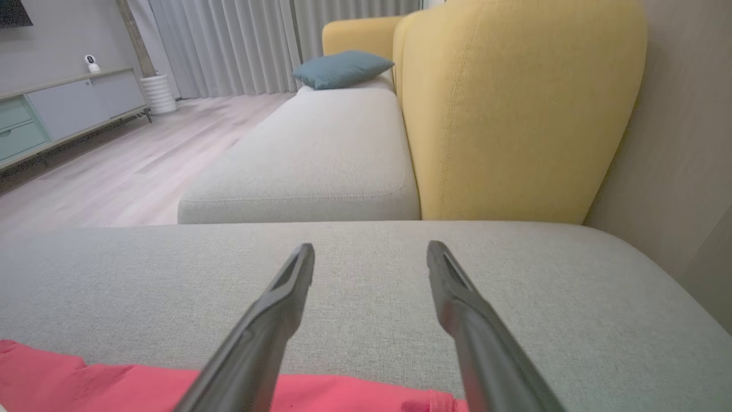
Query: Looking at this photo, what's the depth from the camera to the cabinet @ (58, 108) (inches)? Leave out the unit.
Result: 72.5
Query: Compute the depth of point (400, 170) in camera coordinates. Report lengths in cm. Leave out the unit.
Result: 66.9
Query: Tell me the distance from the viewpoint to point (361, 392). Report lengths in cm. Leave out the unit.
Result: 19.9
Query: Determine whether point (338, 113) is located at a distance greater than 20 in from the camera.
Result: yep
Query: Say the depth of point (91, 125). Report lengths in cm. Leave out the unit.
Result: 209.7
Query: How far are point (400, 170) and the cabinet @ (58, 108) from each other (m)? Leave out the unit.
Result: 2.614
